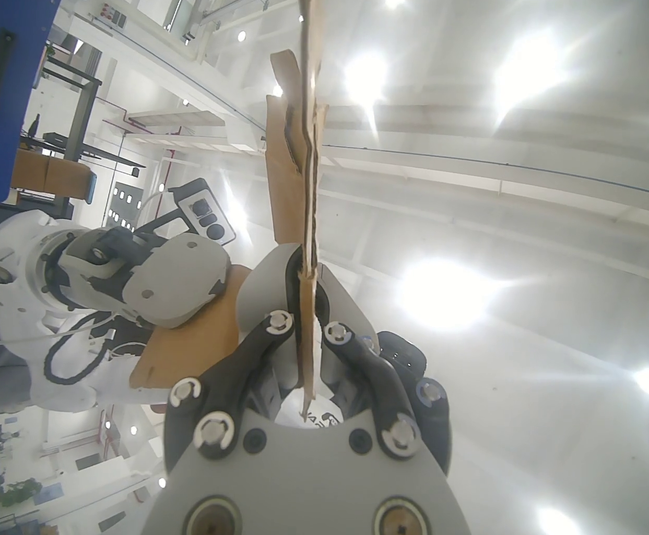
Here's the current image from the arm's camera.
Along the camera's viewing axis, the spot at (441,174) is 4.184 meters out.
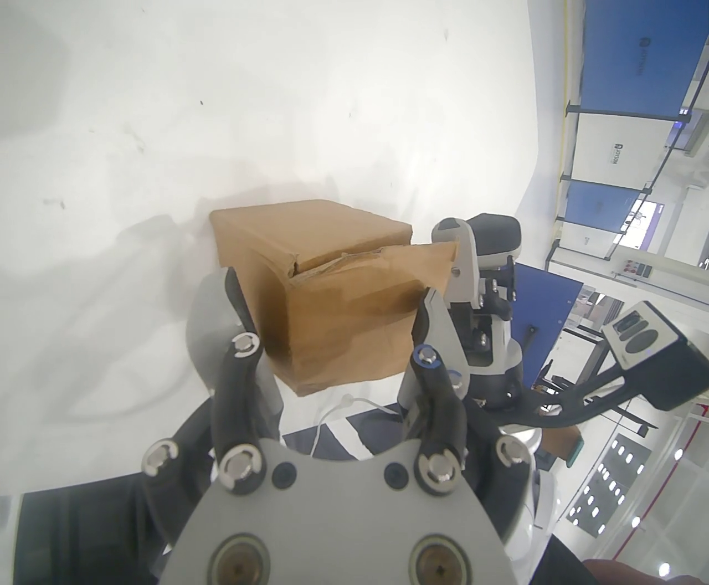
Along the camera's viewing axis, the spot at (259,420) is 0.074 meters out.
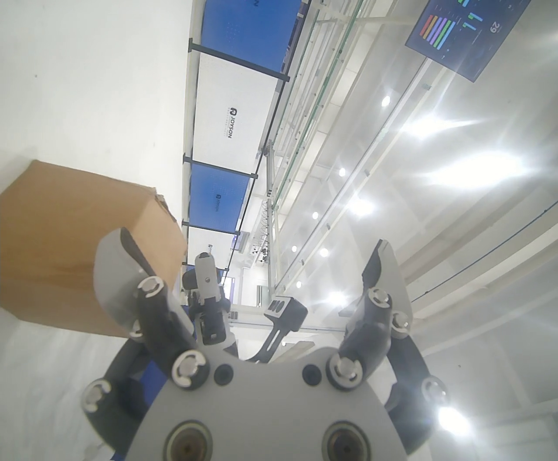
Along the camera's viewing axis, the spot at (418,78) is 3.267 meters out.
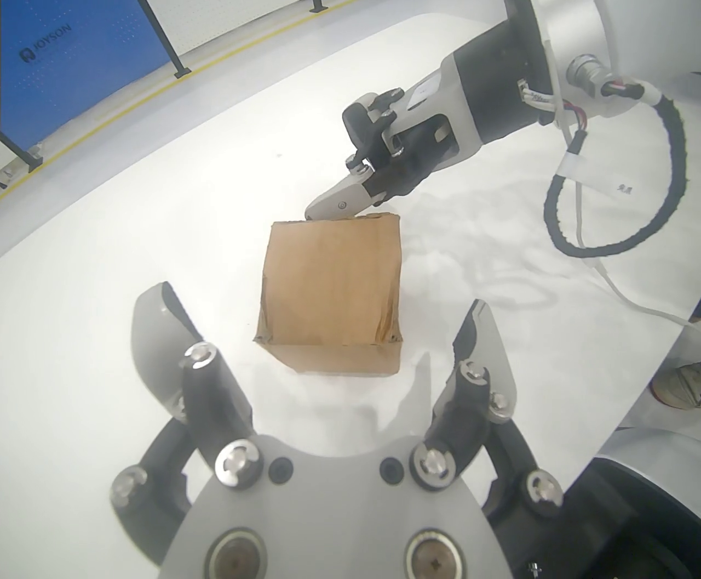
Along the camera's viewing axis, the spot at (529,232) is 0.231 meters out.
